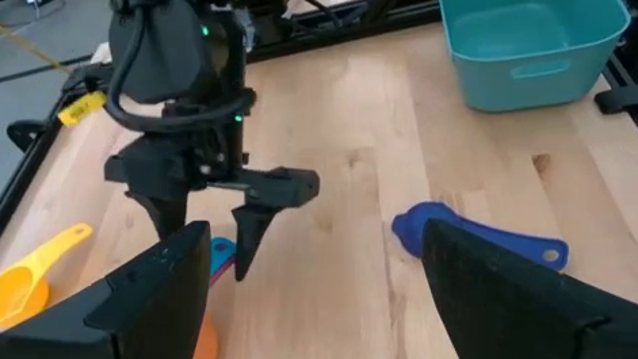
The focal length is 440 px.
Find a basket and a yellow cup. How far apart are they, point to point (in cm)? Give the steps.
Basket: at (533, 7), depth ≈ 52.0 cm
Yellow cup: at (14, 298), depth ≈ 46.6 cm
Difference across the image ≈ 67.4 cm
Depth difference = 52.0 - 46.6 = 5.4 cm
Total distance = √(difference across the image² + depth difference²) = √(67.4² + 5.4²) = 67.6 cm
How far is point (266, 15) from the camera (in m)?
0.603
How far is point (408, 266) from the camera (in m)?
0.370
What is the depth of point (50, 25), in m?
3.387
